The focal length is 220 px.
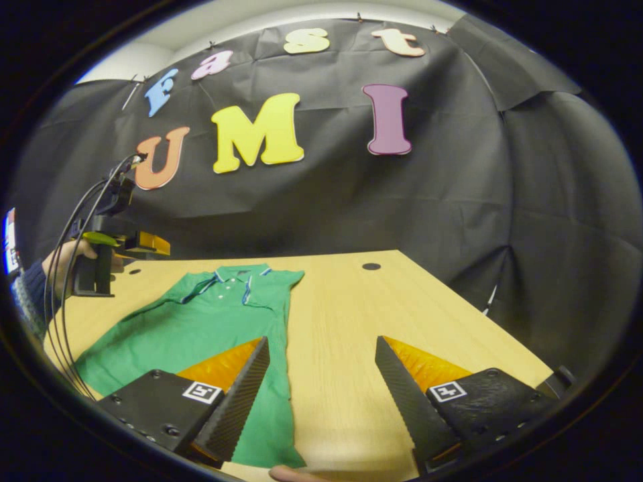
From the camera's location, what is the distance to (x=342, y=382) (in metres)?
0.213

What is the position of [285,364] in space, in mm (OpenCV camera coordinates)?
(-49, 190, 244)

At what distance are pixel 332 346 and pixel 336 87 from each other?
33.05 inches

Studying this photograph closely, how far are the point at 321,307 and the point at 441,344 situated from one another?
0.777 feet

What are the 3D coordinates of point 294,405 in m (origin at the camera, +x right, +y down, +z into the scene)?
(-0.033, 0.216, 0.176)

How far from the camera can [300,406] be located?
0.574 feet

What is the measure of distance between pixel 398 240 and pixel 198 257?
0.771m

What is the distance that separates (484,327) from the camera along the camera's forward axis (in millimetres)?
261

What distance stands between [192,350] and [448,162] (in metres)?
0.855

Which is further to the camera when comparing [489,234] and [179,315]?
[489,234]

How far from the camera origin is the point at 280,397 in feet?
0.611

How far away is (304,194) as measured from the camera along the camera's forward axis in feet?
2.245

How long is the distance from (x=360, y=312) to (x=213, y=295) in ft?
1.078

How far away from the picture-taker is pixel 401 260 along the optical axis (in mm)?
622

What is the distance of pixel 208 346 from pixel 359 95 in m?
0.861

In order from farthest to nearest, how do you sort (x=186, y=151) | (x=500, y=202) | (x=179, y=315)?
1. (x=186, y=151)
2. (x=500, y=202)
3. (x=179, y=315)

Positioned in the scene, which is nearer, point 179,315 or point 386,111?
point 179,315

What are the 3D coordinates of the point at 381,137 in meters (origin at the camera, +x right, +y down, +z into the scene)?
(0.191, -0.378, 0.592)

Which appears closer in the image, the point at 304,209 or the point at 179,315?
the point at 179,315

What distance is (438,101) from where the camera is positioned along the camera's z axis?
515 millimetres

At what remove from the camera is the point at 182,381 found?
0.198 ft

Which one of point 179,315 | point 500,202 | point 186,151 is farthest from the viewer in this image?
point 186,151

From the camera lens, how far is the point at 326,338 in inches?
11.98
